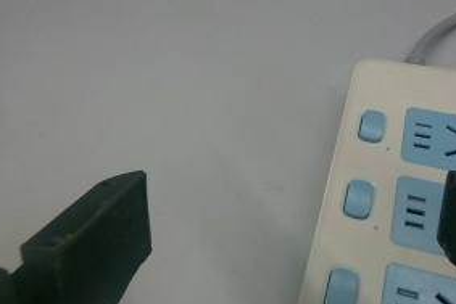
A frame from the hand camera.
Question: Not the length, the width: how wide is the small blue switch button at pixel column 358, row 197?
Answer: 0.4 inches

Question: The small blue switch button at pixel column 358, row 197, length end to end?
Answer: 0.7 inches

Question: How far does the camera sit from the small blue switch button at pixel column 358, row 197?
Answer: 6.2 inches

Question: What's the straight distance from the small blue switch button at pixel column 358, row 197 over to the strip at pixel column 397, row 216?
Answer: 0.7 inches

